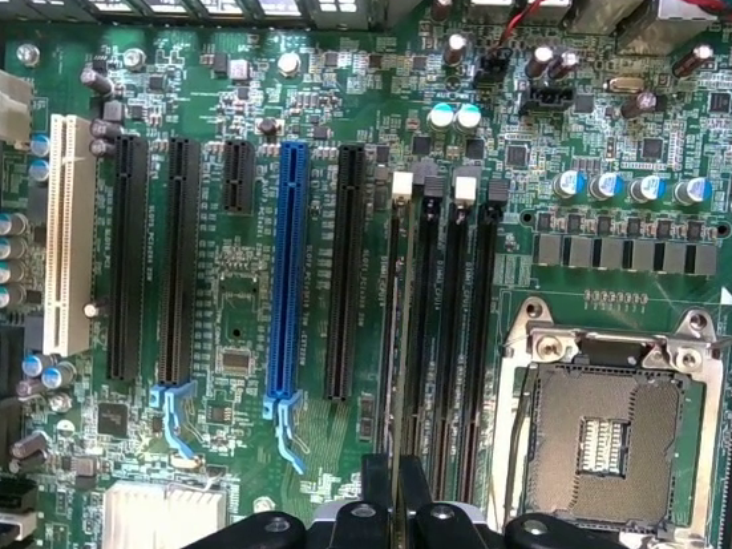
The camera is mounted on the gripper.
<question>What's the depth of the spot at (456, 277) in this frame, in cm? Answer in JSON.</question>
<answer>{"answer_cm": 18.7}</answer>
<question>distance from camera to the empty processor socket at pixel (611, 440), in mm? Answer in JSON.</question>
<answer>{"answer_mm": 189}</answer>
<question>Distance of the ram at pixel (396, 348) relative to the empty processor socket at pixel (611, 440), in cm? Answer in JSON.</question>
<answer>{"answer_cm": 8.4}</answer>
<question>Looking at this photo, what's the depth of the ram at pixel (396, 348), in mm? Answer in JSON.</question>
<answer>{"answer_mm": 191}</answer>
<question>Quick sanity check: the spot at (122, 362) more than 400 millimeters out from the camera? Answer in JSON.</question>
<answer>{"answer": false}</answer>
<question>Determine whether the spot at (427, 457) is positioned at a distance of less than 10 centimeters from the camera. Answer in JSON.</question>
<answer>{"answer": false}</answer>
